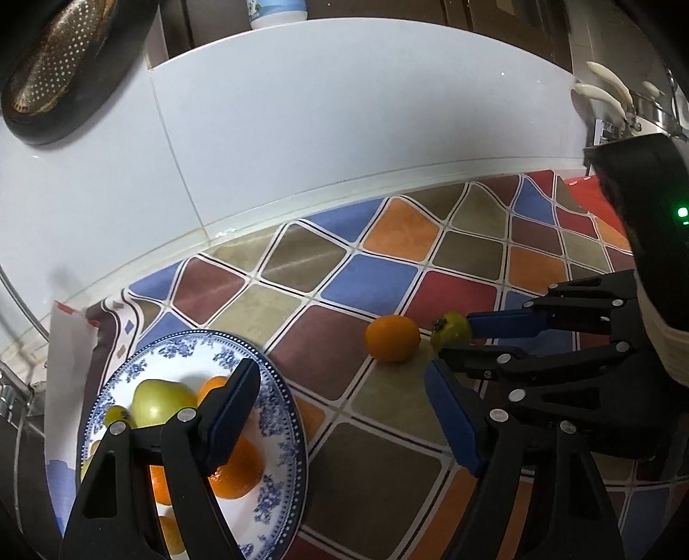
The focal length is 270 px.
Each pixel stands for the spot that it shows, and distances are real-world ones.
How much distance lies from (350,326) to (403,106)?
0.237 metres

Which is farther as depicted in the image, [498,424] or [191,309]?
[191,309]

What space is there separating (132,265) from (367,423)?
0.997 ft

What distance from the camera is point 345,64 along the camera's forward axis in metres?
0.187

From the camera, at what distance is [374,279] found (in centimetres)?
23.9

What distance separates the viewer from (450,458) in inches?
4.70

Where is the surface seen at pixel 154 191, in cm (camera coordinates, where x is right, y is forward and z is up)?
(-19.1, 20.7, 10.4)

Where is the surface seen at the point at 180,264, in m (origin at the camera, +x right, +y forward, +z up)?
(-0.168, 0.239, 0.029)

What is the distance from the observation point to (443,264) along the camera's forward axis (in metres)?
0.240

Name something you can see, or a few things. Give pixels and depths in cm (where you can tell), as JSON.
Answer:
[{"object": "tomato", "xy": [450, 331], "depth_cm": 15.6}, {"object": "orange", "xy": [392, 337], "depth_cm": 16.2}, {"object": "strainer", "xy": [56, 73]}, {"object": "green apple", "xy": [162, 403], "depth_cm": 12.2}]

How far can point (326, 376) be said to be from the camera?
6.85 inches

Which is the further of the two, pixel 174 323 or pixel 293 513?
pixel 174 323

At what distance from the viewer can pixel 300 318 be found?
0.717 ft

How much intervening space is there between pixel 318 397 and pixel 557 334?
0.193 meters

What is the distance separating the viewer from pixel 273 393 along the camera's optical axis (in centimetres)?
15.6

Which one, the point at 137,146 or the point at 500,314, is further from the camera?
the point at 137,146

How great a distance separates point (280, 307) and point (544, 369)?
204 mm

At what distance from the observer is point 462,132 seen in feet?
0.866
